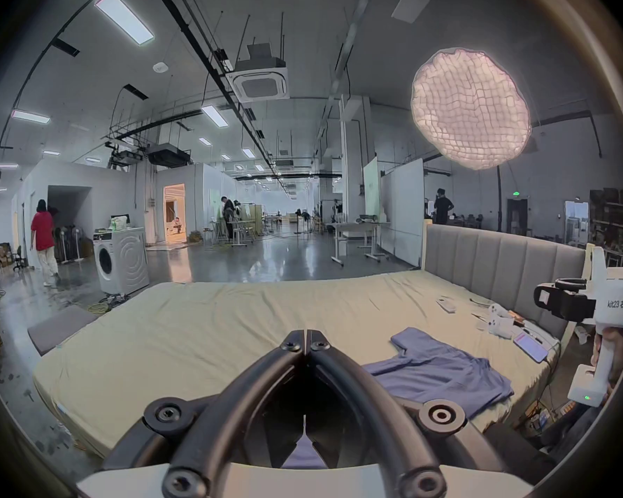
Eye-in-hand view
### What depth would a depth sensor at the camera report for pixel <174, 205>?
[1] 13.63 m [2] 2.99 m [3] 6.38 m
[3] 6.38 m

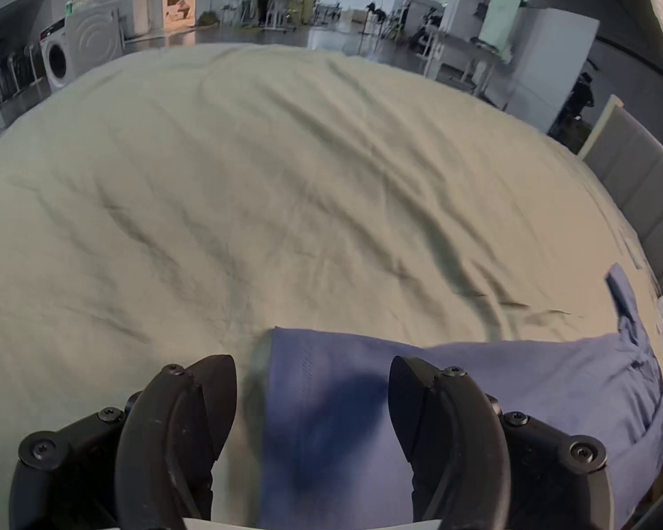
### What depth would a depth sensor at the camera report for pixel <261, 379>?
[1] 0.11 m [2] 0.06 m
[1] 0.11 m

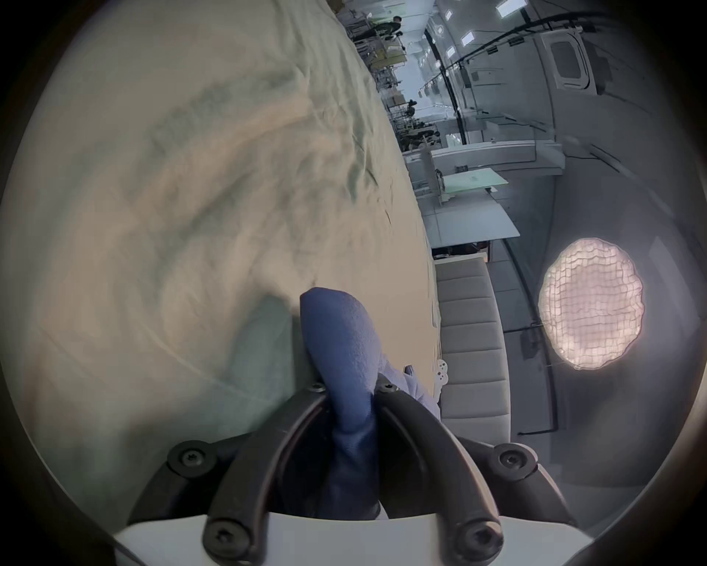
### What depth would a depth sensor at the camera report for pixel <442, 317>?
[1] 4.87 m [2] 0.50 m [3] 2.28 m [4] 1.07 m
[4] 1.07 m

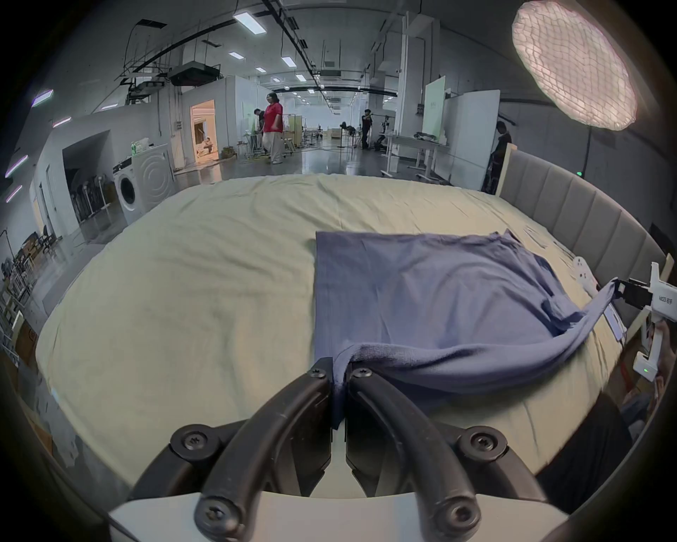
### What depth would a depth sensor at the camera report for pixel <204, 283>?
[1] 0.07 m [2] 0.14 m [3] 0.30 m
[3] 0.30 m

